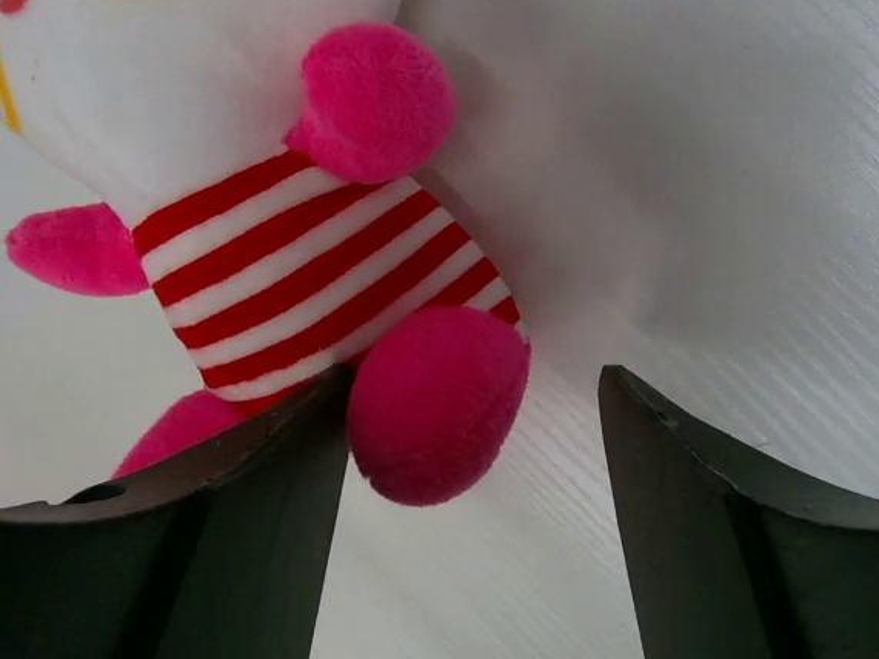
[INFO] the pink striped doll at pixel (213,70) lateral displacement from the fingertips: Left: 52 millimeters
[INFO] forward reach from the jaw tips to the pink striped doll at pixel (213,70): 32 millimeters
